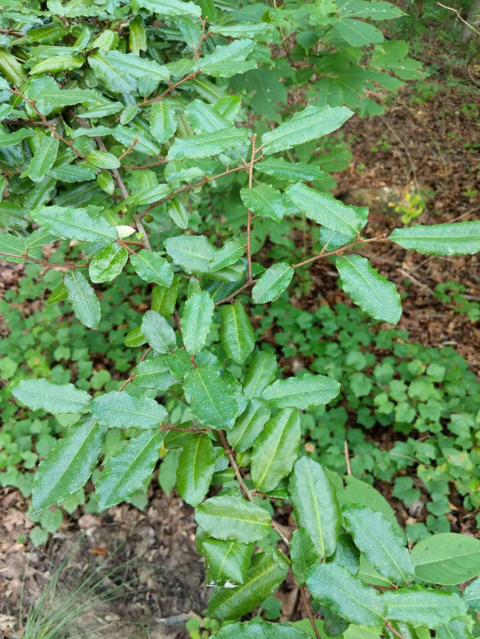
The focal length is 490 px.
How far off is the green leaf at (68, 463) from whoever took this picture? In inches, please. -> 14.3 in
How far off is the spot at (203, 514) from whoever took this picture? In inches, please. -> 13.5 in
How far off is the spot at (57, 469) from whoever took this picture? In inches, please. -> 14.2 in
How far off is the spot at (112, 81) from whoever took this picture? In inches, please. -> 20.0 in
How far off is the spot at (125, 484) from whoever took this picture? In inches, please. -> 13.7 in
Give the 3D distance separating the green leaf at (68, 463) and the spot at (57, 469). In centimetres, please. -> 0.8 cm
